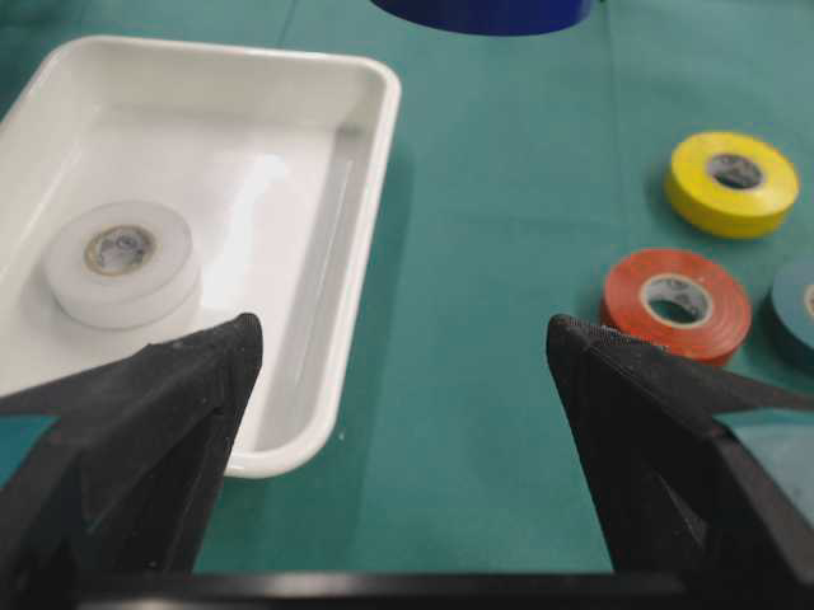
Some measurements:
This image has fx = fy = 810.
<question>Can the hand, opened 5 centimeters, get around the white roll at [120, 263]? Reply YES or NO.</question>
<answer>NO.</answer>
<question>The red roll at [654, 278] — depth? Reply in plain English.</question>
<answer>Maybe 42.9 centimeters.</answer>
